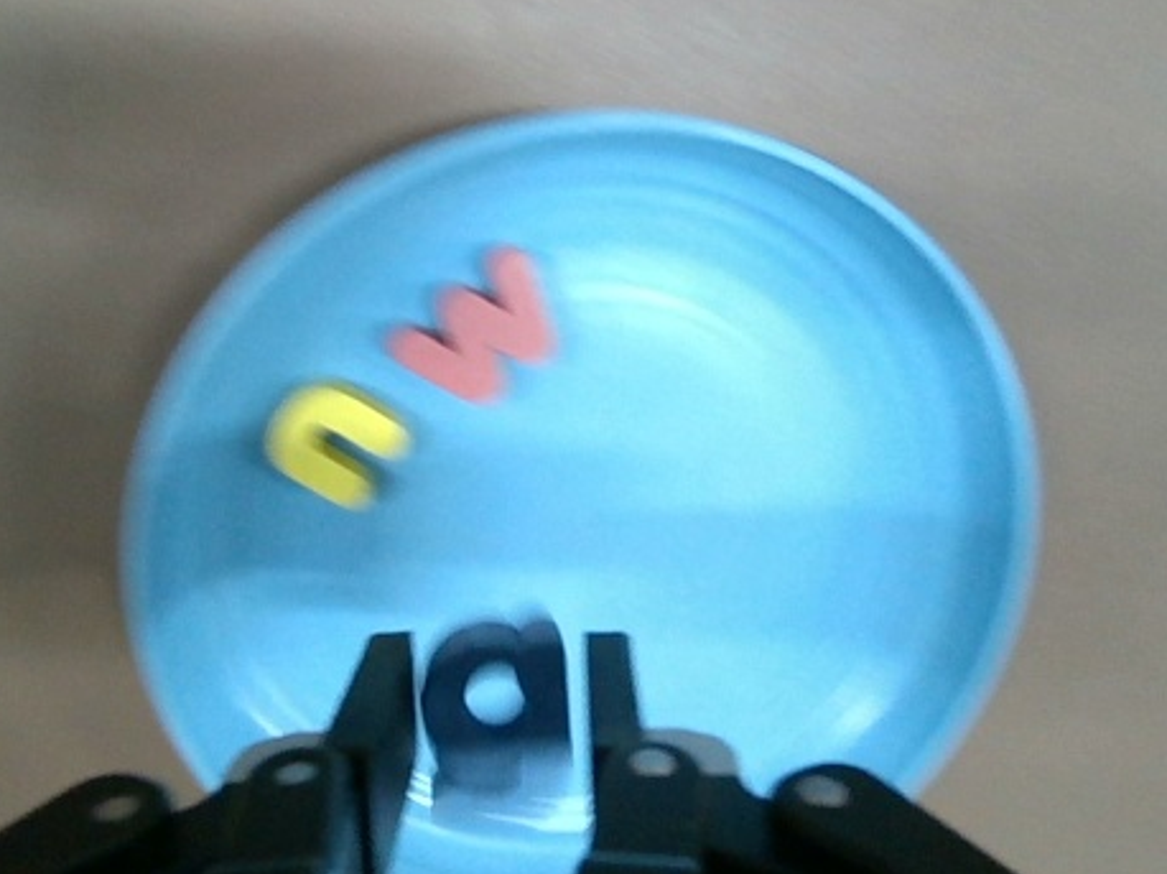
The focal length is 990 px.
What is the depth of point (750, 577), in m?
0.241
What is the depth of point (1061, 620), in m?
0.261
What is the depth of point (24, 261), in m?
0.204
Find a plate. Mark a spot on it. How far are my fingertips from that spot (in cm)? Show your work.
Where the fingertips would meet: pixel (499, 681), depth ~ 16.4 cm
Plate: pixel (763, 447), depth ~ 23.4 cm
Forward = object depth - fingertip depth = 23.4 - 16.4 = 7.0 cm
Right of the fingertips ~ 5.8 cm
Down from the fingertips ~ -3.0 cm
Total distance = sqrt(forward**2 + right**2 + down**2) = sqrt(7.0**2 + 5.8**2 + (-3.0)**2) = 9.6 cm
